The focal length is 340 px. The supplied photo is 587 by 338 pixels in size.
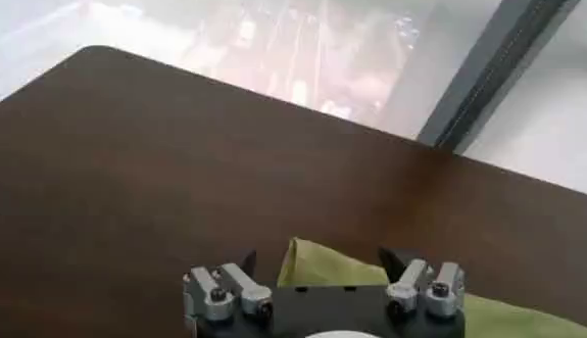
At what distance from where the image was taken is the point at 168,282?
0.218 meters

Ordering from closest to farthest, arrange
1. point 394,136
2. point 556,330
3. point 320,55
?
point 556,330 < point 394,136 < point 320,55

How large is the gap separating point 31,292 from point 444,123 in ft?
2.019

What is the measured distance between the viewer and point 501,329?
243mm

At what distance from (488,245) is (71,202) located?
1.176 feet

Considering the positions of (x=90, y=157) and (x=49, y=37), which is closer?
(x=90, y=157)

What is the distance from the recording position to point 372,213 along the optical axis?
310 mm

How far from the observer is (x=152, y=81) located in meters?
0.378

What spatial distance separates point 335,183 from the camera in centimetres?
32.9

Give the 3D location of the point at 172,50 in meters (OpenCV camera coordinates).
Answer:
(-0.197, -0.192, 0.554)

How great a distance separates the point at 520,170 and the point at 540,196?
1.005ft

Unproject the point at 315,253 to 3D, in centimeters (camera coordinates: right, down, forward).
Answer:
(1.7, 6.2, 24.4)

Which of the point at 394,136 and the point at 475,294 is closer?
the point at 475,294

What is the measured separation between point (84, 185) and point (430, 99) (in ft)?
1.752

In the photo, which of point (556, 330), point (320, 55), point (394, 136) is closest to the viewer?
point (556, 330)

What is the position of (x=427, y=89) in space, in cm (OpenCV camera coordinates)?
(23.1, -13.7, 57.4)

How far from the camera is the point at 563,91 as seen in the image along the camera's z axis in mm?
563

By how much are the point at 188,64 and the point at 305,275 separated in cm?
45.5

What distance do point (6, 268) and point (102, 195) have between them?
7.1 cm

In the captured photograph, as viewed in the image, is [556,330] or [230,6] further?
[230,6]

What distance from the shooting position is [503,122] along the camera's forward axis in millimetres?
612

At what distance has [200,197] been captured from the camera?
27.5 centimetres

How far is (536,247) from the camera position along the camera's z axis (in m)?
0.332
